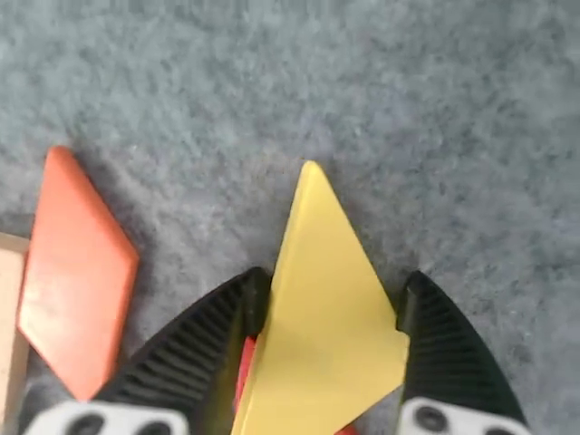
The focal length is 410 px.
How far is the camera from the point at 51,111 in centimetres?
10.7

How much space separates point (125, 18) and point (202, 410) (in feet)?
0.301

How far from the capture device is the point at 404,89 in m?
0.109

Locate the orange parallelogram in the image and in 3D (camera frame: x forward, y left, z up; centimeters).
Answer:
(77, 273), at (10.8, 5.4, -1.6)

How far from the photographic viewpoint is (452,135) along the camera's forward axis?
112mm

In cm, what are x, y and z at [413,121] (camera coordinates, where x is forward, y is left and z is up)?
(11.1, -3.4, 2.4)

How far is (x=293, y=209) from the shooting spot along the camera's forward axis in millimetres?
113

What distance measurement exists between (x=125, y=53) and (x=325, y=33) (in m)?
0.051

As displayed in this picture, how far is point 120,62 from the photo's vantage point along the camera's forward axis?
10.5cm

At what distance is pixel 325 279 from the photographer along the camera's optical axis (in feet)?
0.370

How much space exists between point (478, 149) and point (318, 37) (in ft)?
0.173

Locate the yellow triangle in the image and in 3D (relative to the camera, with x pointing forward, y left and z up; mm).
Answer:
[326,309], at (115, -11, -27)

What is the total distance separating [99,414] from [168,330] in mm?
24

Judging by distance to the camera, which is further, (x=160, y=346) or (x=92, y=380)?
(x=92, y=380)

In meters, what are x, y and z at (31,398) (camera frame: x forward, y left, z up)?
(0.127, 0.079, -0.057)

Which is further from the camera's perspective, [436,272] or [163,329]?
[436,272]

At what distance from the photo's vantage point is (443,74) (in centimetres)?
10.8

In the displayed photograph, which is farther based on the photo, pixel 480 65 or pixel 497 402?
pixel 480 65

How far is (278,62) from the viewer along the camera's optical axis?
0.107 metres
